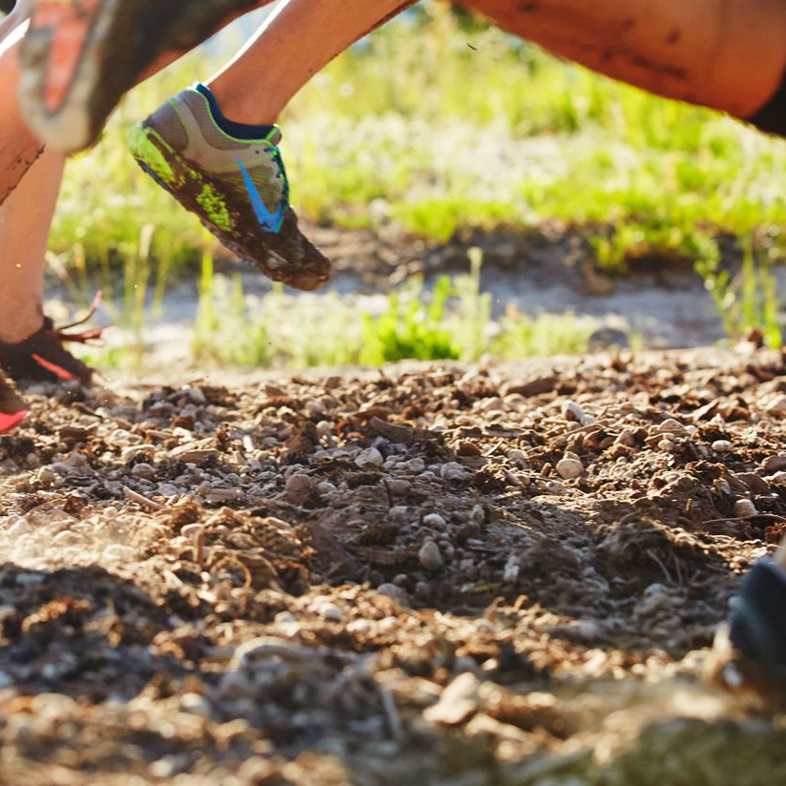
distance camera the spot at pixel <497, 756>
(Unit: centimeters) 146.8 centimeters.
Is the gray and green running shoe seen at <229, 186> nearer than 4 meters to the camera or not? Yes.
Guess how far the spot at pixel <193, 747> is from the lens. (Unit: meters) Around 1.466 meters.
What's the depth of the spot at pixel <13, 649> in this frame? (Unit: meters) Close to 1.632 meters.
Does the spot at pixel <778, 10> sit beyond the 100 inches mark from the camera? No.
